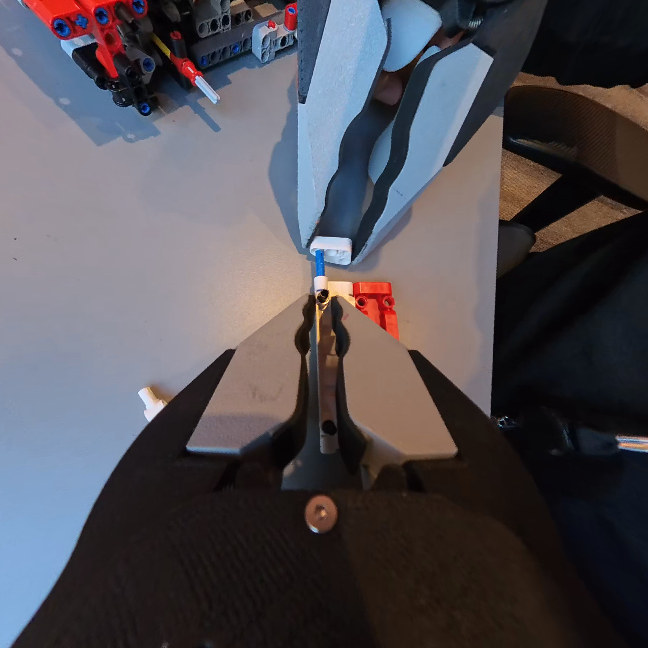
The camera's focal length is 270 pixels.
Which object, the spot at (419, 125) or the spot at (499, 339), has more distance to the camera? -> Looks like the spot at (499, 339).
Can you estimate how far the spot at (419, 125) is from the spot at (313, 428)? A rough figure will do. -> About 0.15 m.
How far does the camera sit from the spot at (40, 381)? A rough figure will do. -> Close to 0.12 m.
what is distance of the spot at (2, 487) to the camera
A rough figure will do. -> 0.11 m from the camera.
